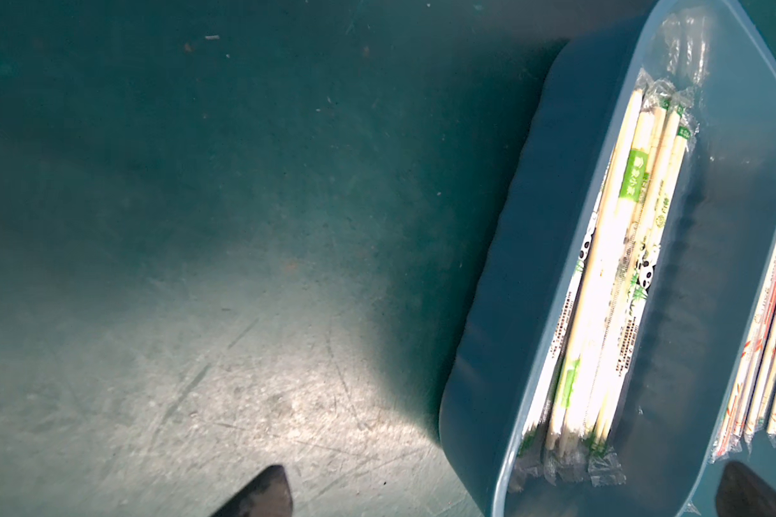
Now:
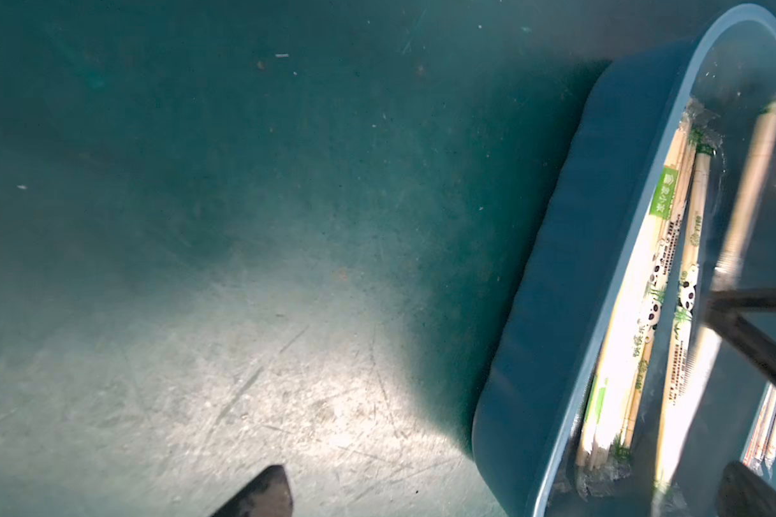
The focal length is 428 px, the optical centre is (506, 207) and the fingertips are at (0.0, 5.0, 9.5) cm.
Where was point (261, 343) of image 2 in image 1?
[207, 339]
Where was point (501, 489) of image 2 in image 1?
[469, 478]
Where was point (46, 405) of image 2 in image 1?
out of view
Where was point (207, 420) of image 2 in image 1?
[152, 420]
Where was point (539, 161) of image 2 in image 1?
[498, 143]
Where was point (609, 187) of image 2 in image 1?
[564, 167]
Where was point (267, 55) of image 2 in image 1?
[195, 37]
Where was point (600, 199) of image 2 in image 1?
[556, 180]
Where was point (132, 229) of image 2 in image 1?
[55, 224]
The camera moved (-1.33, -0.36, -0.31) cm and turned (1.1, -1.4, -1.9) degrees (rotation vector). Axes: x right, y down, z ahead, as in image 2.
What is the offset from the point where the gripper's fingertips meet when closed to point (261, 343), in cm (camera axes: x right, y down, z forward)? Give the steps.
In image 1: (207, 339)
Lens distortion: small
With the camera's turn undone = (207, 339) rotated by (-1.1, 1.4, 1.9) degrees = (216, 336)
Shift in x = 216 − 261 = -45 px
Pixels from centre = 216 − 506 = -290 px
Depth = (focal length × move right − pixels from centre × move ahead) / shift = (428 × (-1.33) − (-290) × (-0.31)) / (-45) = (-569.24 − 89.9) / (-45) = -659.14 / (-45) = 14.6 cm
Right of the camera ≈ -8.4 cm
Down from the camera ≈ 4.4 cm
From the fingertips = (right, down, depth) − fingertips = (-8.4, 4.4, 14.6) − (0.0, 5.0, 9.5) = (-8.4, -0.6, 5.1) cm
If I closed now, would that point be between the fingertips? no
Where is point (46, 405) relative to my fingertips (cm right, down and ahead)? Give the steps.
In image 1: out of view, so can't triangulate
Estimated depth ≈ 11.9 cm
Right of the camera ≈ -12.9 cm
Down from the camera ≈ 5.2 cm
From the fingertips = (right, down, depth) − fingertips = (-12.9, 5.2, 11.9) − (0.0, 5.0, 9.5) = (-12.9, 0.2, 2.4) cm
If I closed now, would that point be between the fingertips? no
